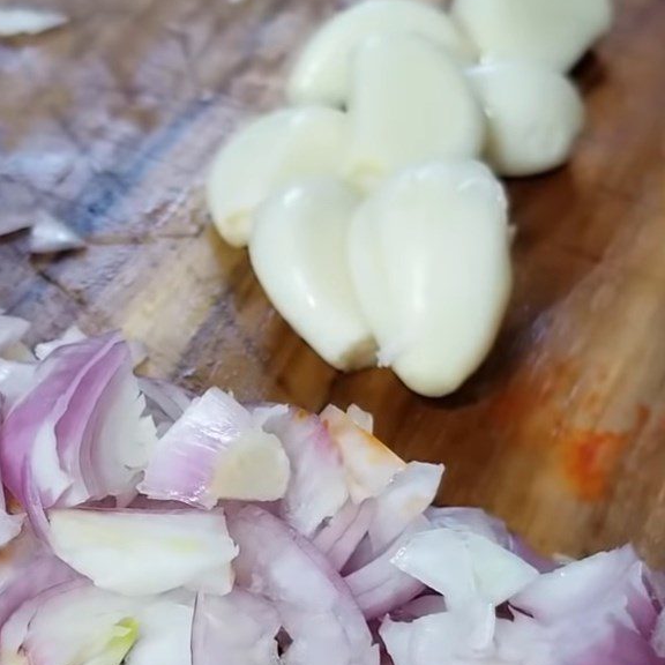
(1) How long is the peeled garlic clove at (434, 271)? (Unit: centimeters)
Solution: It's 2.7 centimeters long.
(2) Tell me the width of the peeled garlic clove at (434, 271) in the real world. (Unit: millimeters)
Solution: 19 millimeters wide.
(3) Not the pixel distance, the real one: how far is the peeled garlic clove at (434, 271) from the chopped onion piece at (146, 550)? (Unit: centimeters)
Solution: Roughly 4.9 centimeters.
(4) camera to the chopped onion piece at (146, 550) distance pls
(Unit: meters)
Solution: 0.195 meters from the camera.
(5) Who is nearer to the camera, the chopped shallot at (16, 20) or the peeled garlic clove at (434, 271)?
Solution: The closer one is the peeled garlic clove.
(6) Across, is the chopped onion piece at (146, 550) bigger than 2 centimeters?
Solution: Nope.
